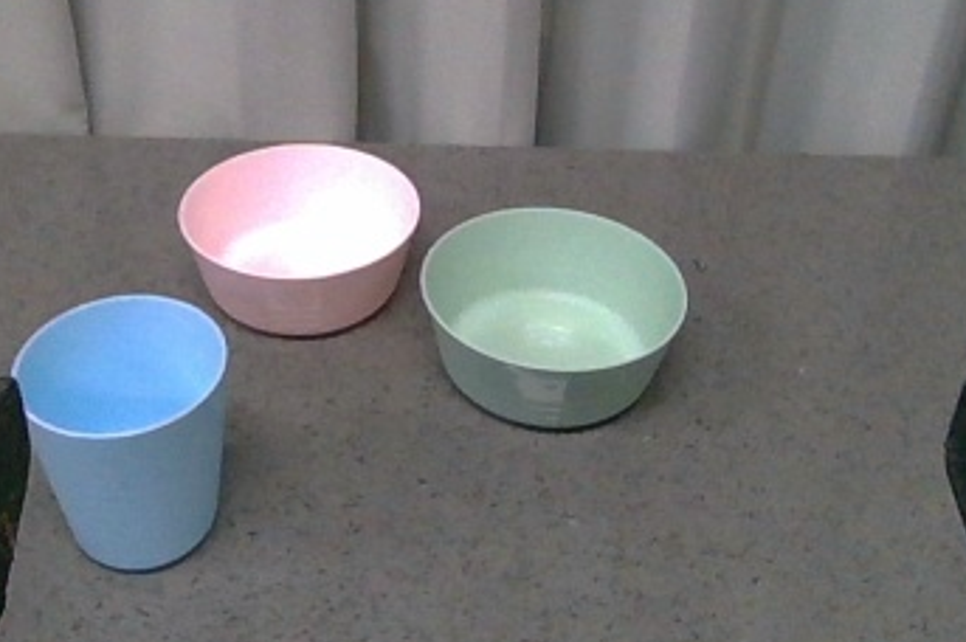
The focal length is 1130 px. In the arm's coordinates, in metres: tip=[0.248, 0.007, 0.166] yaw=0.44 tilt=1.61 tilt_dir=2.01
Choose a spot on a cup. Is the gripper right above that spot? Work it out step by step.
Cup: at (125, 375)
Spot straight below the gripper: below the picture
Offset right in the picture ≈ -0.115 m
Offset up in the picture ≈ 0.277 m
Picture right, in the arm's axes = (cos(yaw), sin(yaw)) = (cos(0.44), sin(0.44)) = (0.905, 0.426)
Picture up, in the arm's axes = (-sin(yaw), cos(yaw)) = (-0.426, 0.905)
Move = offset right · picture right + offset up · picture up = -0.115 · (0.905, 0.426) + 0.277 · (-0.426, 0.905) = (-0.222, 0.202) m
New position = tip + move = (0.248, 0.007) + (-0.222, 0.202) = (0.026, 0.209) m
Length of the move = √((-0.222)² + 0.202²) = 0.300 m
Lined up (within 0.02 m)? 0.300 ≥ 0.02, so no
